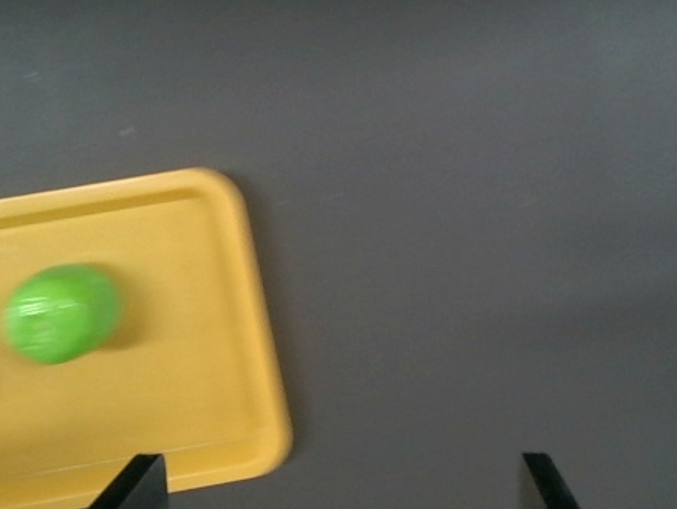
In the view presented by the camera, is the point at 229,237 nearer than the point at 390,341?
Yes

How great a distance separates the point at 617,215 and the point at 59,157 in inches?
18.42

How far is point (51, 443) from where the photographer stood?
1.723 ft

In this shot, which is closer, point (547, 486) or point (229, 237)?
point (547, 486)

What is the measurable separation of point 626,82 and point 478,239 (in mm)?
181

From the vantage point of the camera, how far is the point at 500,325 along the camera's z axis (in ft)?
1.723

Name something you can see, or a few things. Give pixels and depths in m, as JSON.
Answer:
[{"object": "tray", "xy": [260, 355], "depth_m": 0.503}, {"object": "apple", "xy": [61, 313], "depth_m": 0.437}]

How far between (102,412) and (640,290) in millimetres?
487

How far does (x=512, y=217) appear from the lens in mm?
508

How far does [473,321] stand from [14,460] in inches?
16.42

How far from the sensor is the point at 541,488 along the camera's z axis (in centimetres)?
12.6

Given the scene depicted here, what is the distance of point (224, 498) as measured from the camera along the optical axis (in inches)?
21.40

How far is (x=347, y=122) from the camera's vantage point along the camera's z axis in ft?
1.601

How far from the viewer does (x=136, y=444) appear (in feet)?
1.736

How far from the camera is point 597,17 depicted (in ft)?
1.578

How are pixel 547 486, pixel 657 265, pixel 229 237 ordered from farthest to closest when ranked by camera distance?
pixel 657 265
pixel 229 237
pixel 547 486

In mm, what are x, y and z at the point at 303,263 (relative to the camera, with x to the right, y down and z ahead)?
(-29, 8, 507)

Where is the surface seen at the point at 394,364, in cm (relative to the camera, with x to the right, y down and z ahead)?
(5.0, 9.7, 52.7)
